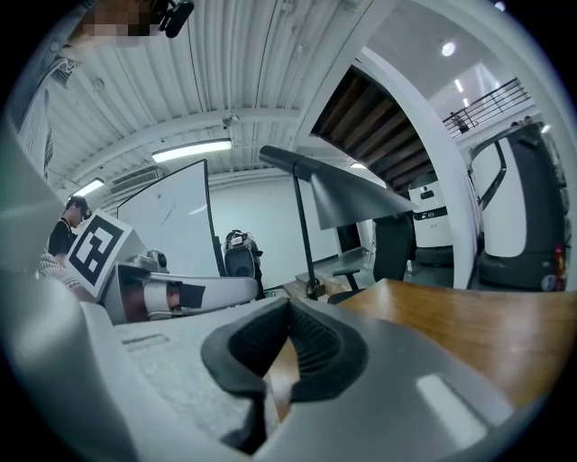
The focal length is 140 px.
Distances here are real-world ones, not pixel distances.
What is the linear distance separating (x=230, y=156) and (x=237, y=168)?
17.33 inches

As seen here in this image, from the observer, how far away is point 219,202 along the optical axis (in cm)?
283.1

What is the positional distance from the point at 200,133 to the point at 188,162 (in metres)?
0.84

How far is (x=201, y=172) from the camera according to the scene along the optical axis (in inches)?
32.43

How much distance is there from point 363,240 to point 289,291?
259.0 centimetres

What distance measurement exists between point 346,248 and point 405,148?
278.4 cm

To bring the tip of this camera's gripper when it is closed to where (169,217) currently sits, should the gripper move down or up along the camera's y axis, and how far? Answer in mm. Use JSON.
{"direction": "up", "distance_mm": 151}

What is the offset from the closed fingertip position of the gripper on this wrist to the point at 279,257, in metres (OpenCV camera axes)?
(-0.239, 0.574, 2.972)

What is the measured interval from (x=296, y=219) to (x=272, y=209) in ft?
2.04

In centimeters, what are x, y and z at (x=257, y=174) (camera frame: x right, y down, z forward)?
(-68.9, -119.0, 273.7)

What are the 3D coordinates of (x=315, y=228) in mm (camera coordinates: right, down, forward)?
(647, -41, 3424)

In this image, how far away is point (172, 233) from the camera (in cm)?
79.2

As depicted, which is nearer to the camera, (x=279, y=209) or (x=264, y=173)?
(x=264, y=173)

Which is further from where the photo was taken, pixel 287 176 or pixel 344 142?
pixel 287 176

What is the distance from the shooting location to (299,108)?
170.2cm

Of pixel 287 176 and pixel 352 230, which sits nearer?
pixel 287 176

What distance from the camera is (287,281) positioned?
3052 millimetres

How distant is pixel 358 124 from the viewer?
1.74 metres

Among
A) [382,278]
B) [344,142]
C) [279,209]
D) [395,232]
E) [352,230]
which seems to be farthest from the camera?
[352,230]

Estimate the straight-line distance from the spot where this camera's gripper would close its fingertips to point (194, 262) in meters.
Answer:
0.93

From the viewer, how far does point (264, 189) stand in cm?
317.9

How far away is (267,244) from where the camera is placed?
3041mm

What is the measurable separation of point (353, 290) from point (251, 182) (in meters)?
3.01

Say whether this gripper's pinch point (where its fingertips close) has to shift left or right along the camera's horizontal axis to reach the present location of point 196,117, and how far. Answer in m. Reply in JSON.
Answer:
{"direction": "left", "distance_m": 1.217}

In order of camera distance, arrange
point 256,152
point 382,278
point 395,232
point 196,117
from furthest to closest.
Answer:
point 256,152, point 196,117, point 382,278, point 395,232

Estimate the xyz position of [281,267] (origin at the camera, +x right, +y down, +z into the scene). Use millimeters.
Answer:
(-184, 857, 3061)

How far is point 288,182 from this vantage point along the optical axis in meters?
3.38
